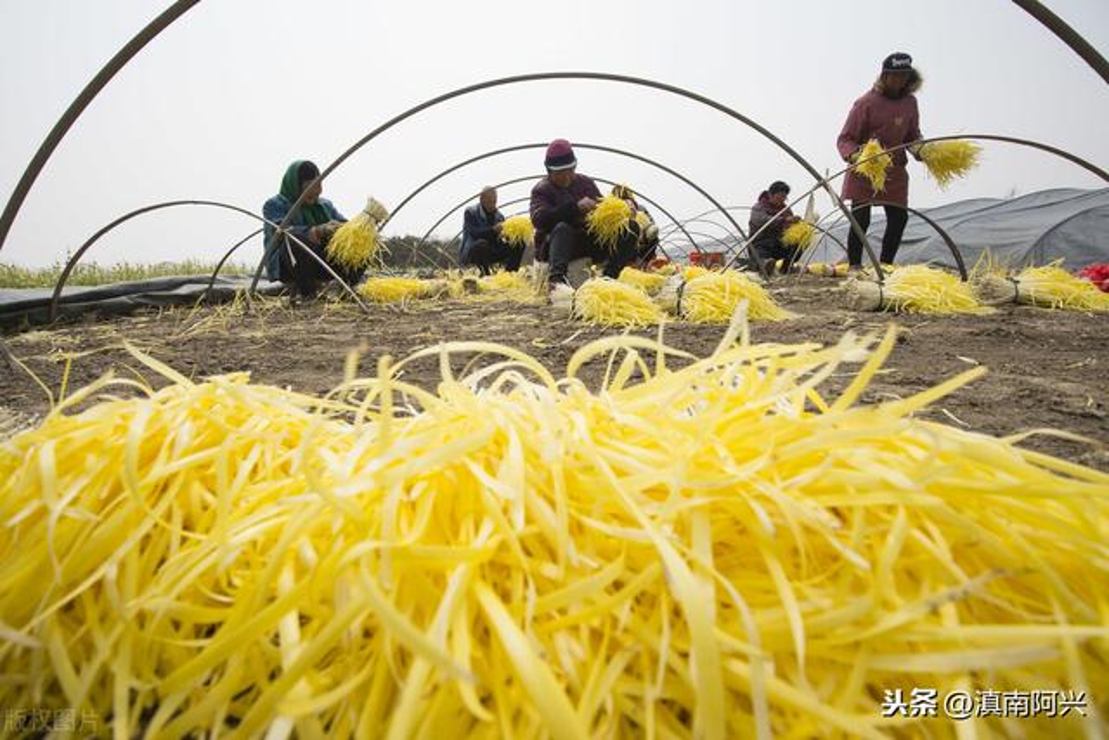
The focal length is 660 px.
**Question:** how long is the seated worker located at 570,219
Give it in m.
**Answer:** 0.89

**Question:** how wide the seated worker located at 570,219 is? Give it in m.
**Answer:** 0.61

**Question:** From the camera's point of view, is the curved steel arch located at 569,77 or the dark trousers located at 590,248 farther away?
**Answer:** dark trousers

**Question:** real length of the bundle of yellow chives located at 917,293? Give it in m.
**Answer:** 0.67

